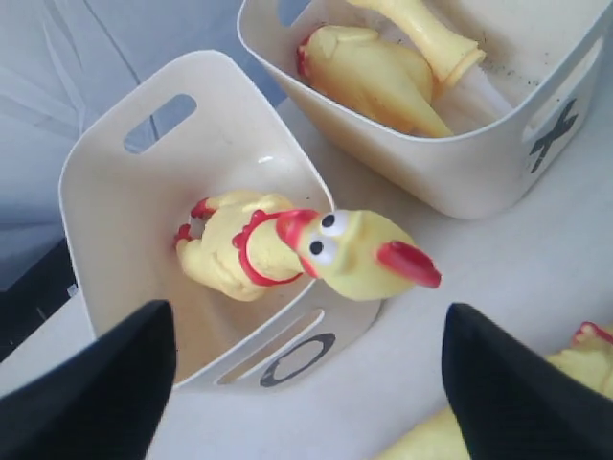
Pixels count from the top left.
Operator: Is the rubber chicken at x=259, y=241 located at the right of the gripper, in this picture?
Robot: No
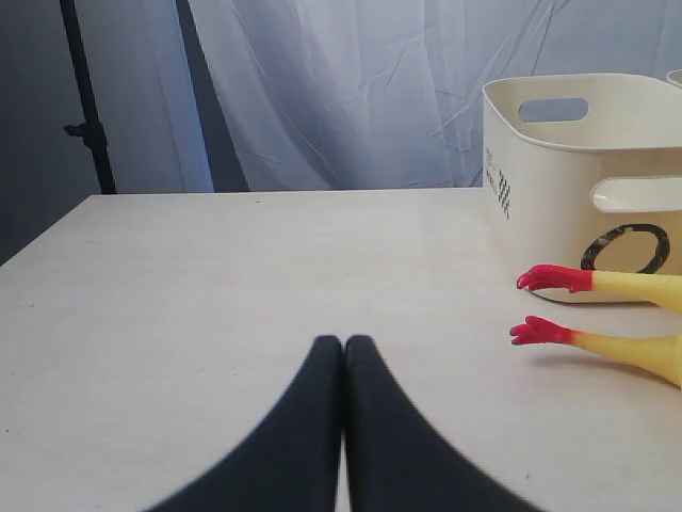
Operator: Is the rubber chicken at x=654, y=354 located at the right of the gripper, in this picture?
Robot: Yes
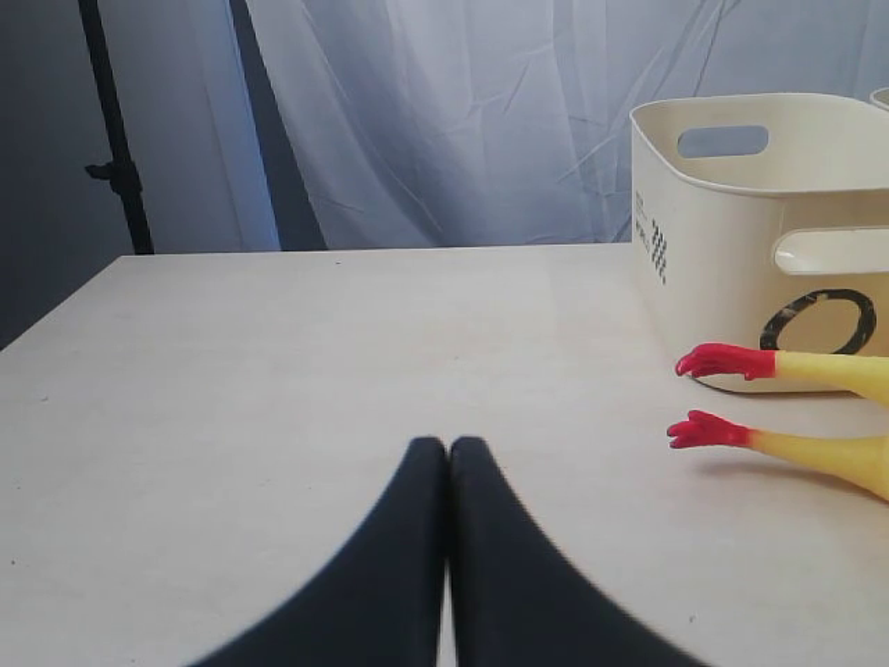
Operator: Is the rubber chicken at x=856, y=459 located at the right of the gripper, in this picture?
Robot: Yes
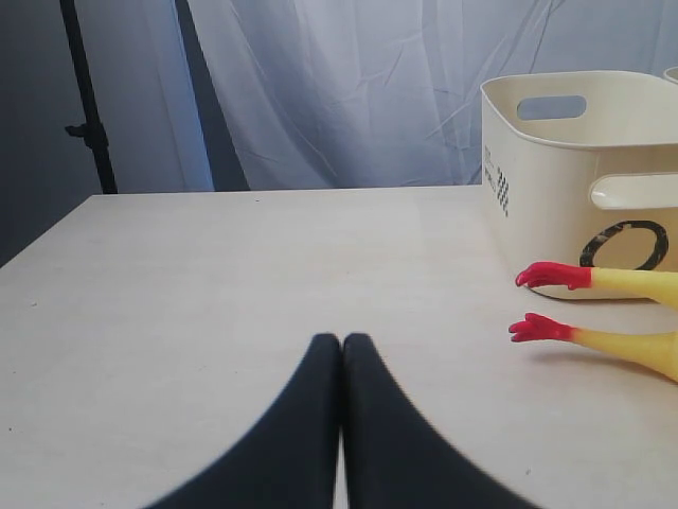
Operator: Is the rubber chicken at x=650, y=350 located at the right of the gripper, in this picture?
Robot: Yes
